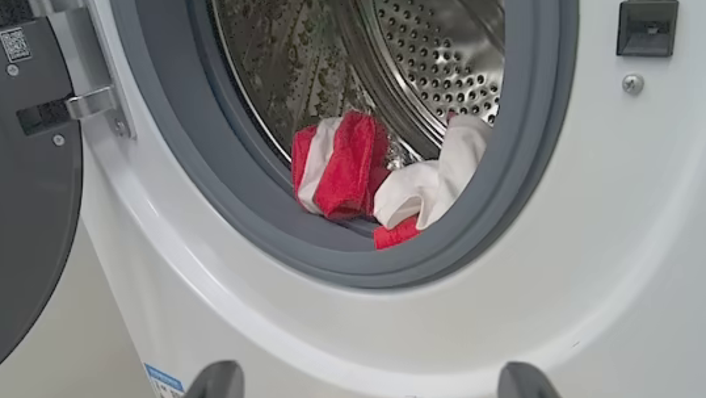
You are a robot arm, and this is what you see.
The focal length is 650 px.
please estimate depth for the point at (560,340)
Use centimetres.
Looks like 32.4 cm.
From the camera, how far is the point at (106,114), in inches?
Approximately 20.3 in.
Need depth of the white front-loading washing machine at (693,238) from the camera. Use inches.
The depth is 10.2 in.
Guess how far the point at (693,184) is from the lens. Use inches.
10.0 in from the camera.
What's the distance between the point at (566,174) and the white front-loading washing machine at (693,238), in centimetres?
I get 6.5 cm.
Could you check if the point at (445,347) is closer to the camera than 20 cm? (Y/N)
N
